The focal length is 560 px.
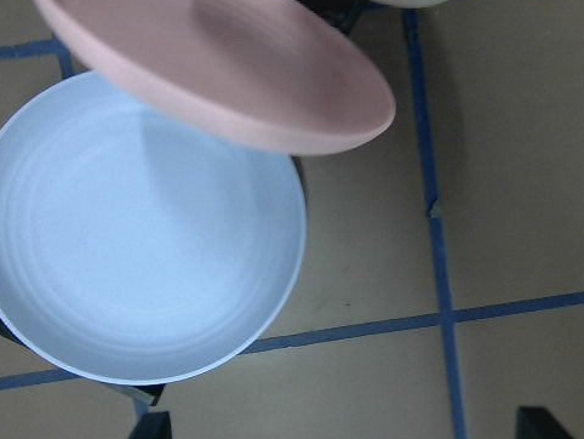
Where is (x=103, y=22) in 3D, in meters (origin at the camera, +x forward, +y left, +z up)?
(0.257, 0.086, 0.090)

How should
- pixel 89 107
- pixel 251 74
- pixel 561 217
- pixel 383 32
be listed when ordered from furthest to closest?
pixel 561 217
pixel 383 32
pixel 89 107
pixel 251 74

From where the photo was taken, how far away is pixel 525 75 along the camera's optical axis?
40.5 cm

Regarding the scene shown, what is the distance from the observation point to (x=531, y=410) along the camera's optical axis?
14.2cm

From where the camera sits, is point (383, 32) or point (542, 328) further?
point (542, 328)

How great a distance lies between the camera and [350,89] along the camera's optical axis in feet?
1.10

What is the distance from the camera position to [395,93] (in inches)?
15.91

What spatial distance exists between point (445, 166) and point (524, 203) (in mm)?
67

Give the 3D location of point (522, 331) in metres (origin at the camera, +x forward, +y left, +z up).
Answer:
(0.438, -0.180, -0.088)

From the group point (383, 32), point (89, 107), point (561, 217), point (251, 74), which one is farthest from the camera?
point (561, 217)

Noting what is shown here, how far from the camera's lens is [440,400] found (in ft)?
1.46

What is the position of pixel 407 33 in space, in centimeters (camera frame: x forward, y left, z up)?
(39.7, -8.2, 13.1)

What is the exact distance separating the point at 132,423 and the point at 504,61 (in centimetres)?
38.9

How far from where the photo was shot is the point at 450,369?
440 millimetres

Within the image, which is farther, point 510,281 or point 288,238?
point 510,281

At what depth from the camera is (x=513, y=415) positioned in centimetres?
44.8

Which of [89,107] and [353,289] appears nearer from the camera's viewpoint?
[89,107]

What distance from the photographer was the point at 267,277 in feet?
1.24

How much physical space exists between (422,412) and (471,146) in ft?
0.69

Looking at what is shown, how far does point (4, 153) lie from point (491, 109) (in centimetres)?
33.0

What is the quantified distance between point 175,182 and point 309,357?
0.552 ft

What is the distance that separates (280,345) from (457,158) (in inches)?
7.61

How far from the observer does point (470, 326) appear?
0.44m
